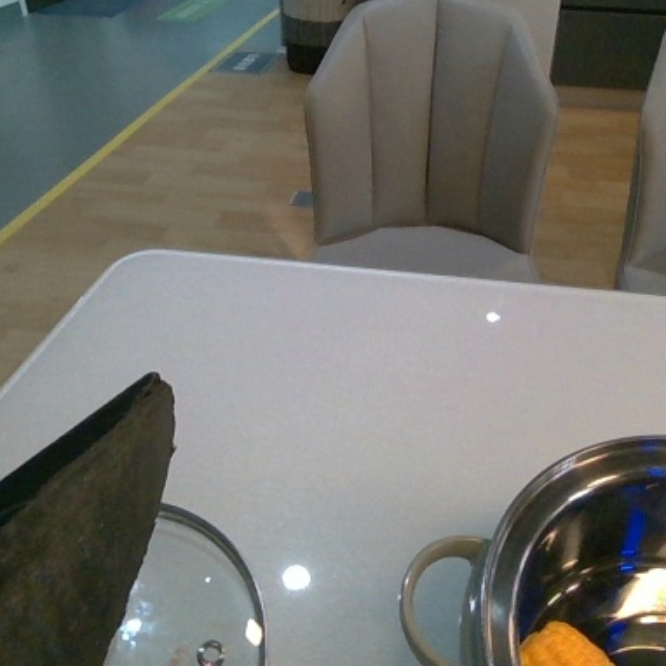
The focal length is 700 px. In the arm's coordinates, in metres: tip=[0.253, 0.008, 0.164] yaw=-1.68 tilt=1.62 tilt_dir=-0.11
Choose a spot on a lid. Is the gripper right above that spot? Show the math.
Lid: at (187, 616)
Spot straight below the gripper: below the picture
Offset right in the picture ≈ -0.131 m
Offset up in the picture ≈ 0.212 m
Picture right, in the arm's axes = (cos(yaw), sin(yaw)) = (cos(-1.68), sin(-1.68)) = (-0.109, -0.994)
Picture up, in the arm's axes = (-sin(yaw), cos(yaw)) = (0.994, -0.109)
Move = offset right · picture right + offset up · picture up = -0.131 · (-0.109, -0.994) + 0.212 · (0.994, -0.109) = (0.225, 0.107) m
New position = tip + move = (0.253, 0.008) + (0.225, 0.107) = (0.478, 0.115) m
Length of the move = √(0.225² + 0.107²) = 0.249 m
Lined up (within 0.02 m)? 0.249 ≥ 0.02, so no
